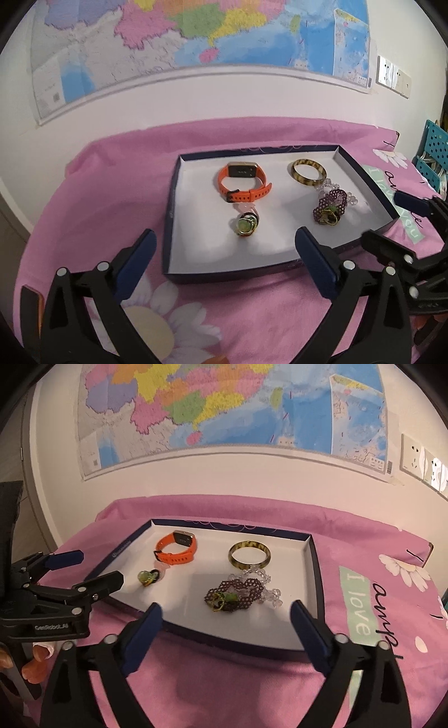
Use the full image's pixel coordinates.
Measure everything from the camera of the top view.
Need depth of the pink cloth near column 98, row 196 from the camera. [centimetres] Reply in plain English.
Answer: 23.5 centimeters, roughly.
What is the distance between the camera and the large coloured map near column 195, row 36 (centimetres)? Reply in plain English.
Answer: The camera is 22.7 centimeters from the large coloured map near column 195, row 36.
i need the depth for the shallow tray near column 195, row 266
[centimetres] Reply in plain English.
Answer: Roughly 15.7 centimeters.
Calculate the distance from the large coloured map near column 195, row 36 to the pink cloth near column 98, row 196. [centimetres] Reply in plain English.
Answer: Around 33.1 centimeters, point to point.
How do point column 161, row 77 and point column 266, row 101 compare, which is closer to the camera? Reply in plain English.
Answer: Point column 161, row 77 is closer.
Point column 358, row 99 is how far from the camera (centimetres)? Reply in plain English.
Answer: The depth is 31.9 centimeters.
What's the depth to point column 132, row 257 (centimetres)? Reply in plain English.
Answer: Approximately 7.5 centimeters.
